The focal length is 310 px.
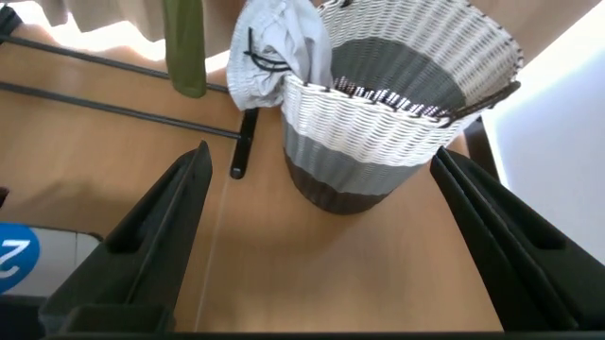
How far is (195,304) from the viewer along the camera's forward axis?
670mm

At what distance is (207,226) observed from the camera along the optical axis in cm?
73.8

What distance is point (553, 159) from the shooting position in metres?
0.79

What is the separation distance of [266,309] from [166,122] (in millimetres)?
517

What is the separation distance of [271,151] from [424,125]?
467 mm

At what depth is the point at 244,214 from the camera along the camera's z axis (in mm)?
774

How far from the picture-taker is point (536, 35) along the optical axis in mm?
835

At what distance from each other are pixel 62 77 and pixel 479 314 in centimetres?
124.9

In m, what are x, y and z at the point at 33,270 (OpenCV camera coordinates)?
(-0.369, 0.138, 0.416)

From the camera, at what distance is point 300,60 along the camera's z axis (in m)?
0.46

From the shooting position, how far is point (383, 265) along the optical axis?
0.82 m

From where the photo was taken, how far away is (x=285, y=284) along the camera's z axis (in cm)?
73.7

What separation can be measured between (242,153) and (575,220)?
0.83 m

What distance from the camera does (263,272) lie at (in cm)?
73.3

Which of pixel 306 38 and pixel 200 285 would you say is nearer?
pixel 306 38

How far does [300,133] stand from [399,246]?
1.552 feet

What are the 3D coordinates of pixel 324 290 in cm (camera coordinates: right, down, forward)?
(5.8, 29.7, 75.6)

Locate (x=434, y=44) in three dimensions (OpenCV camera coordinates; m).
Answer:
(0.315, -0.298, 0.720)

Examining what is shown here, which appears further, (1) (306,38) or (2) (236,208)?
(2) (236,208)

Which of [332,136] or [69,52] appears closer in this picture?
[332,136]

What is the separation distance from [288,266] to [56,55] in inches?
31.46
